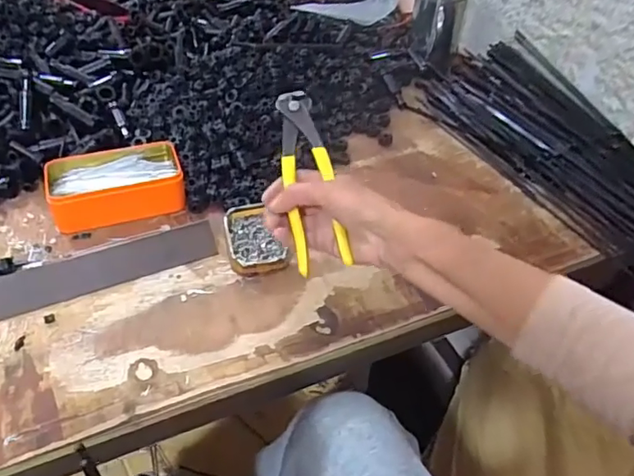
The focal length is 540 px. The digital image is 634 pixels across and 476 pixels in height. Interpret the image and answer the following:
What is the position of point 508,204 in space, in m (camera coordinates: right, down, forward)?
(0.215, -0.037, 0.621)

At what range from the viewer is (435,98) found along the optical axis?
77.9cm

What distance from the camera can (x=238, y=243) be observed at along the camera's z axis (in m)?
0.557

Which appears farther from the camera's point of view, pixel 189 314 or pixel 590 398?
pixel 189 314

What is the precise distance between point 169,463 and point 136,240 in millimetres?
738

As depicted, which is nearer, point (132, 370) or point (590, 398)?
point (590, 398)

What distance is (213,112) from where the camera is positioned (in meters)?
0.668

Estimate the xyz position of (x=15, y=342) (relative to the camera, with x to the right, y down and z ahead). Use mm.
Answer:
(-269, 94, 468)

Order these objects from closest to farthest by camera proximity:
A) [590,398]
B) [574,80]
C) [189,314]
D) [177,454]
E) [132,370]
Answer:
[590,398], [132,370], [189,314], [574,80], [177,454]

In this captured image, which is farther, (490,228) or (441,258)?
(490,228)

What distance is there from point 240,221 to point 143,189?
11.3 centimetres

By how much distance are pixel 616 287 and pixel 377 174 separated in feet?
0.931

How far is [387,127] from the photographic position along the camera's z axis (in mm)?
725

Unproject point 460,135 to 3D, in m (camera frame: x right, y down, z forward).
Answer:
(0.189, -0.136, 0.724)

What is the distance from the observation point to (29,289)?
0.499 metres

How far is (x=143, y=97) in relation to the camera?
0.684m

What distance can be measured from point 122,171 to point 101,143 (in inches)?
1.76

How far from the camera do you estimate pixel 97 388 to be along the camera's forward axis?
0.444 m

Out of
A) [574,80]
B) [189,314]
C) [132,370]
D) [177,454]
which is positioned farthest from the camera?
[177,454]

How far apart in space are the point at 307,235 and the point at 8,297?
0.941 ft

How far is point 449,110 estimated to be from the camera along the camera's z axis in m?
0.760

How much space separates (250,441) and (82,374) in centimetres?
74.3

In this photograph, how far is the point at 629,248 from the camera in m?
0.575
